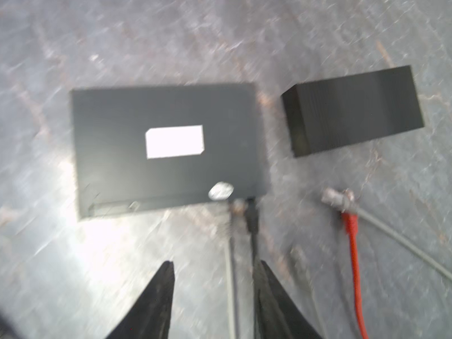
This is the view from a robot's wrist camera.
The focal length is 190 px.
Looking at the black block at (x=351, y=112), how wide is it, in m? 0.065 m
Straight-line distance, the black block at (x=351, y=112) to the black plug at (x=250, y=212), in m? 0.138 m
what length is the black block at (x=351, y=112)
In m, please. 0.142 m
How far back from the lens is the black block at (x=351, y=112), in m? 0.191 m
